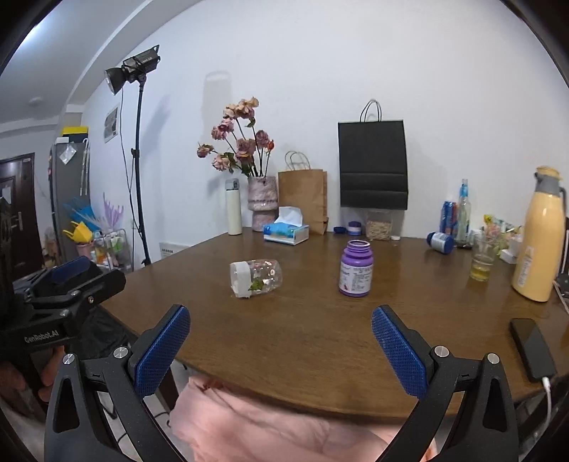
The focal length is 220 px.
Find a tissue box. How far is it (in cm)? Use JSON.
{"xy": [291, 235], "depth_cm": 72.4}
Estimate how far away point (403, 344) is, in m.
0.07
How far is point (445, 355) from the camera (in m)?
0.06
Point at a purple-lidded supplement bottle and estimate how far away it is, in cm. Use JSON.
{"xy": [356, 265], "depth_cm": 37.3}
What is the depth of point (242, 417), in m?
0.20
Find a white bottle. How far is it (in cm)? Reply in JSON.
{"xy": [232, 185], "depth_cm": 84.7}
